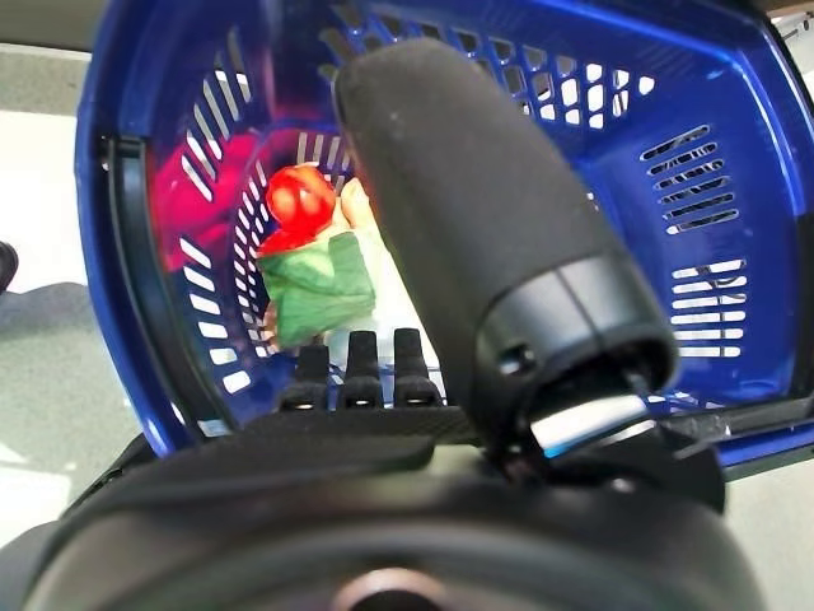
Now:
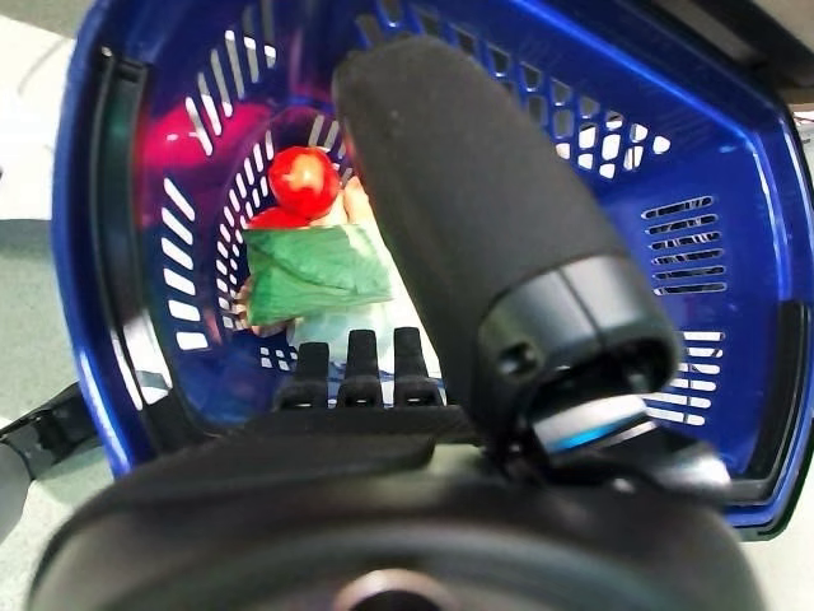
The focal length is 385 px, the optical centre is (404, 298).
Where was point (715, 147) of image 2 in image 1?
[701, 75]
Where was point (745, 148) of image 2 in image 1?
[733, 70]
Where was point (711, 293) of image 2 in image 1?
[725, 222]
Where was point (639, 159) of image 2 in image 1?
[626, 104]
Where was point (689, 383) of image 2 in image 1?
[721, 316]
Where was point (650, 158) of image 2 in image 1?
[637, 100]
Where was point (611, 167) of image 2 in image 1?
[599, 117]
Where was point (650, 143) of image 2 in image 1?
[635, 85]
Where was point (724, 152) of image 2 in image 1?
[711, 78]
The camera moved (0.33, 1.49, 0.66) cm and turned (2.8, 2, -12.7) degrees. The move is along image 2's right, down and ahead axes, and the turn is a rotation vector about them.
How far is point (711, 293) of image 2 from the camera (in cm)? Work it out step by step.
Match in image 1: (725, 222)
Lens distortion: small
Without the rotation = (725, 222) rotated by (-2.8, -2, 12.7) degrees = (708, 311)
Parallax in y = 311 − 293 = 18 px
Pixels from centre = 311 − 298 = 13 px
Depth = (focal length × move down − pixels from centre × move ahead) / parallax = (385 × 1.49 − 13 × 0.66) / 18 = (573.65 − 8.58) / 18 = 565.07 / 18 = 31.4 cm
